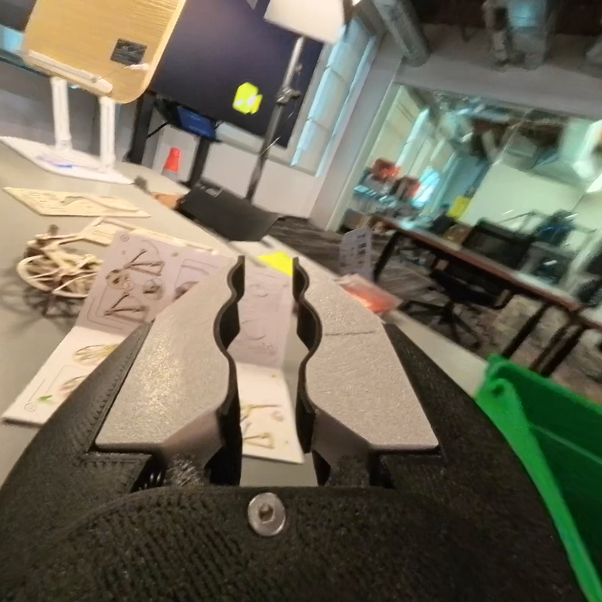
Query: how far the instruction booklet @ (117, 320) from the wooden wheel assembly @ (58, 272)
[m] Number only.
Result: 0.066
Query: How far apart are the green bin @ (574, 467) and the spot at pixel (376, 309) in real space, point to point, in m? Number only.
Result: 0.287
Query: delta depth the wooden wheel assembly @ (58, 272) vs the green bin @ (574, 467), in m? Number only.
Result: 0.045
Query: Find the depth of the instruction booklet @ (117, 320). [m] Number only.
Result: 0.235
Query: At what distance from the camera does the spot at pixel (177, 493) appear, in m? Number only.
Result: 0.052
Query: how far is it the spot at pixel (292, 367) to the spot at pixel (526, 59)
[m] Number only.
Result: 5.206
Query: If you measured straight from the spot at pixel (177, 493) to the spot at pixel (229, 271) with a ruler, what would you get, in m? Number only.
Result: 0.078
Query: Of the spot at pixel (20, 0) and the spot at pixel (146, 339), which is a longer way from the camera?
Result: spot at pixel (20, 0)
